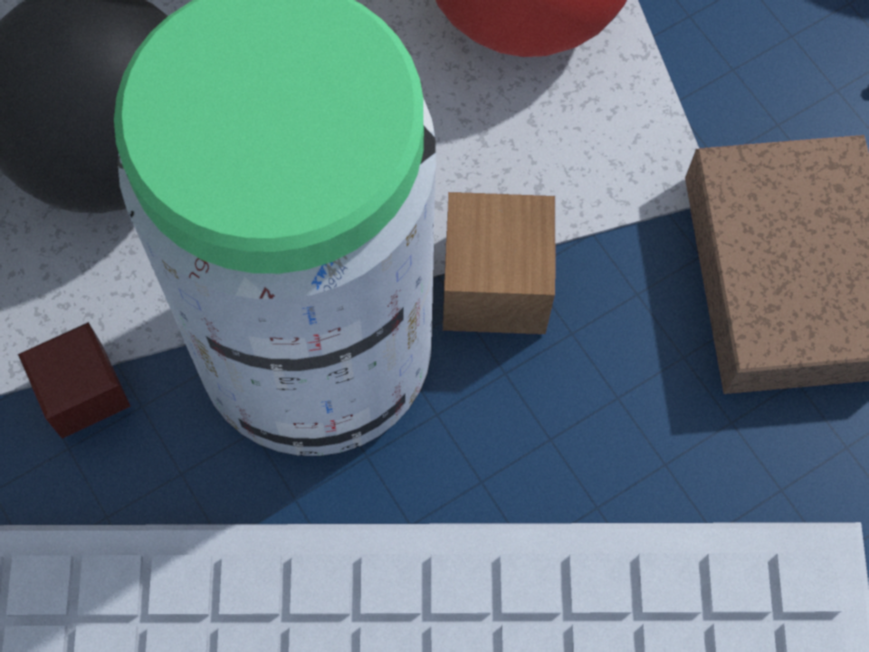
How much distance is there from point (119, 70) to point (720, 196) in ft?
0.583

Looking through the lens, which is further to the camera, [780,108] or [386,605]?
[780,108]

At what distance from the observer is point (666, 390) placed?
0.419 m

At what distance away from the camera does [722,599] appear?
0.380 m

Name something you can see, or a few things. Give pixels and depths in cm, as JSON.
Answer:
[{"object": "cube", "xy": [499, 263], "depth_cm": 39.8}]

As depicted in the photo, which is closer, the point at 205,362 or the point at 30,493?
the point at 205,362

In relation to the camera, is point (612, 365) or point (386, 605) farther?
point (612, 365)

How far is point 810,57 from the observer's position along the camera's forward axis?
0.462 meters

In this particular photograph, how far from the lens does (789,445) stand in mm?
414

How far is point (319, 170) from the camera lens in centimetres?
28.2

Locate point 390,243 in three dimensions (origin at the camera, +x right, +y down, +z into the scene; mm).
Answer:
(-9, -18, 297)

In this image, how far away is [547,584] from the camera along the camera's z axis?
38.1cm

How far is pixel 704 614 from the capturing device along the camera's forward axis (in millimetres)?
381

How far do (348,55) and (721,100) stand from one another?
0.199 metres

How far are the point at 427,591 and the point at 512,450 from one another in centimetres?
5.3

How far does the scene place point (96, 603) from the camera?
37.8 cm

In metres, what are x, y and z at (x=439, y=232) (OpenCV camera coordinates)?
(0.002, -0.029, 0.436)

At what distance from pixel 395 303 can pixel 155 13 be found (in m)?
0.134
